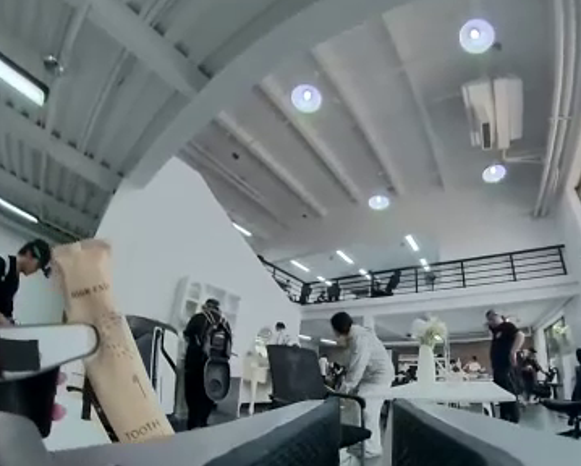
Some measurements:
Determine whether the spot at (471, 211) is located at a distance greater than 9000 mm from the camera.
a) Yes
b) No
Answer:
b
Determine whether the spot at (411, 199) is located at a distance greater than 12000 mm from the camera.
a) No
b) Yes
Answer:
a
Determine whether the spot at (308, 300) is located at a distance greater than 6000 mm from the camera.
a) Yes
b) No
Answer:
a
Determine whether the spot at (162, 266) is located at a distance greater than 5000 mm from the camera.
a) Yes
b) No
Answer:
b
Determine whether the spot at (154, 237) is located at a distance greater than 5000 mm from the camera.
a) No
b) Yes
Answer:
a
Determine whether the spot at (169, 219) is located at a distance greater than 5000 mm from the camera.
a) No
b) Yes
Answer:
a
